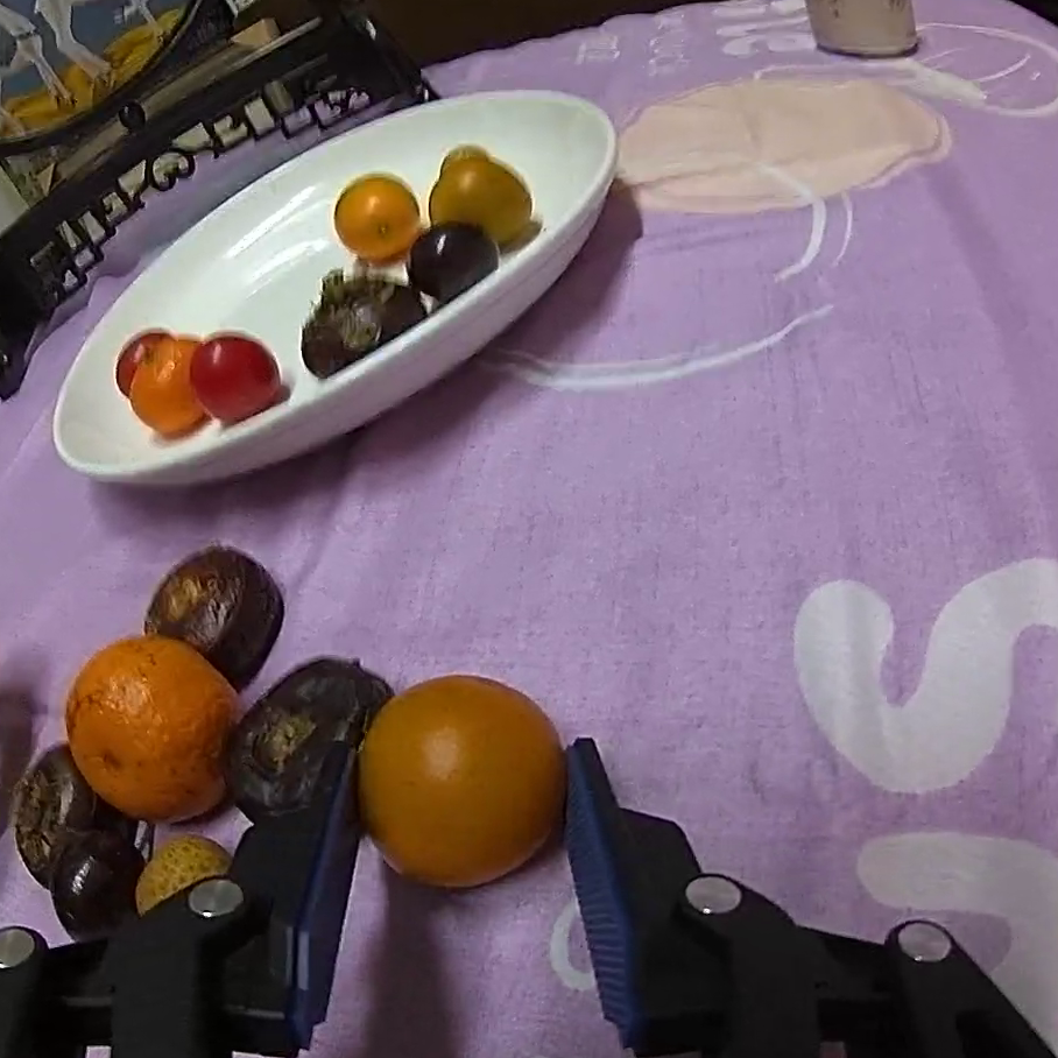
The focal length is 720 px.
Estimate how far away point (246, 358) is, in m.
0.222
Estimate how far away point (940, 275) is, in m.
0.162
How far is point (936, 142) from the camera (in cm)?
20.0
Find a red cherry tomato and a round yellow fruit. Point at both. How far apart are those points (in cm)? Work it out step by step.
Red cherry tomato: at (233, 374), depth: about 22.1 cm
Round yellow fruit: at (460, 763), depth: about 11.0 cm
Difference in the image plane: about 12.3 cm
Depth difference = 22.1 - 11.0 = 11.1 cm
Distance = sqrt(difference in the image plane^2 + depth difference^2) = sqrt(12.3^2 + 11.1^2) = 16.6 cm
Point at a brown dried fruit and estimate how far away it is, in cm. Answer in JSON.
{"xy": [214, 600], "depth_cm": 17.5}
